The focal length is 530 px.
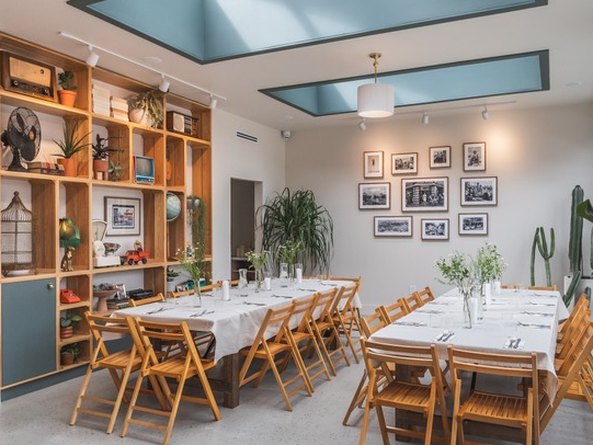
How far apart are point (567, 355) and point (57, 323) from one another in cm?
433

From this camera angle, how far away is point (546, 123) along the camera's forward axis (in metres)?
7.07

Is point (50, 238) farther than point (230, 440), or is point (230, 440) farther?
point (50, 238)

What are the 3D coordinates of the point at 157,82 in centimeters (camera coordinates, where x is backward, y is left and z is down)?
(-597, 154, -156)

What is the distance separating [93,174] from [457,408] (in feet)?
13.9

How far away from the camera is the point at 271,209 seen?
839 cm

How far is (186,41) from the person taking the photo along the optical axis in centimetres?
499

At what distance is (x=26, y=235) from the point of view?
5067 mm

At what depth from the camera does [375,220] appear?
8.23m

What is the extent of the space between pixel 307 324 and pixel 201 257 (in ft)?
7.75

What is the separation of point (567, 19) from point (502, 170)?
3452mm

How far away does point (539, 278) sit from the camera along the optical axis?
23.4 ft

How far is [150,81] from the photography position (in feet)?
19.5

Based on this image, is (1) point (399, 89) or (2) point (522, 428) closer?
(2) point (522, 428)

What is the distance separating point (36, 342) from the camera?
4.84 meters

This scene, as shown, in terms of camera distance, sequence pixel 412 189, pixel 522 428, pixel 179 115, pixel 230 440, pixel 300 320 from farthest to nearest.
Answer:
pixel 412 189
pixel 179 115
pixel 300 320
pixel 230 440
pixel 522 428

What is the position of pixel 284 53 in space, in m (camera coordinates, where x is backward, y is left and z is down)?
(-4.95, 0.11, -1.59)

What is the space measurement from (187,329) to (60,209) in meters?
2.55

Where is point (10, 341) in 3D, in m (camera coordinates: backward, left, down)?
(-4.63, 2.42, 1.01)

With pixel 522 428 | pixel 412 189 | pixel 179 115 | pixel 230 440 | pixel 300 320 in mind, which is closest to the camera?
pixel 522 428

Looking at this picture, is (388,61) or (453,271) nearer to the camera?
(453,271)

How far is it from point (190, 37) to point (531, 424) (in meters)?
4.28

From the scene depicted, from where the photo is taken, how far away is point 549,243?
23.1ft
